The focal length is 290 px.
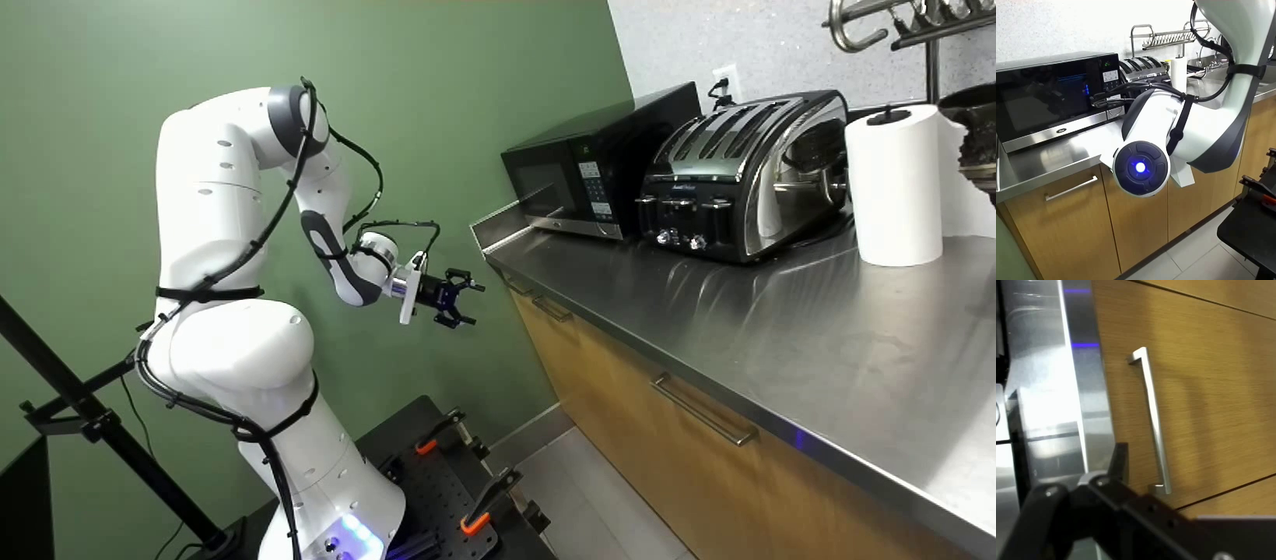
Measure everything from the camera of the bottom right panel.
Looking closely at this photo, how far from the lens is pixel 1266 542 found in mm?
84

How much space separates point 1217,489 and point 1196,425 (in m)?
0.098

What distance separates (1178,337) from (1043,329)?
0.620 ft

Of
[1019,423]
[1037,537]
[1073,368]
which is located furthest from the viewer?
[1019,423]

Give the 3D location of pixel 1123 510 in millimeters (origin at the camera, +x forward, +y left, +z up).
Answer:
(93, 4, -29)

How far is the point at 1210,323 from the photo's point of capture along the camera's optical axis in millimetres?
477

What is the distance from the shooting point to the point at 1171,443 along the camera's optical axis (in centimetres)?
37.2

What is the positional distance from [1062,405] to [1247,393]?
33.6 cm

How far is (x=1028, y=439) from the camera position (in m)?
0.426

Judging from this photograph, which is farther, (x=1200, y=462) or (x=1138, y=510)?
(x=1200, y=462)

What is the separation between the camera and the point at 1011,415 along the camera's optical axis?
46.7cm

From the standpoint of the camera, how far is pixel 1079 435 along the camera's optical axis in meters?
0.281

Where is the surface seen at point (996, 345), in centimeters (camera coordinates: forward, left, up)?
(48.1, 22.7, 12.1)

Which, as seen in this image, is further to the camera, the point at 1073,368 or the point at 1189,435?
the point at 1189,435

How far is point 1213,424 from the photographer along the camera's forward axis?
428 mm

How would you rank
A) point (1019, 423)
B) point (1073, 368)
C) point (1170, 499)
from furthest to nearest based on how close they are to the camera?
point (1019, 423)
point (1170, 499)
point (1073, 368)

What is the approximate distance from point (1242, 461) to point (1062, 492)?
398 mm

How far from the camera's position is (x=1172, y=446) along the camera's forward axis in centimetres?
37.2

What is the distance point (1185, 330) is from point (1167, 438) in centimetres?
17.6

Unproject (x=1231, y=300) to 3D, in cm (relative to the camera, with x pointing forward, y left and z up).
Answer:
(53.1, -18.1, 22.5)

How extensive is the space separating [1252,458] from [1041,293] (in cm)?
39.4

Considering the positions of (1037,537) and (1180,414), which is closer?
(1037,537)

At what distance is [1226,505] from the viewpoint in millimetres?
406
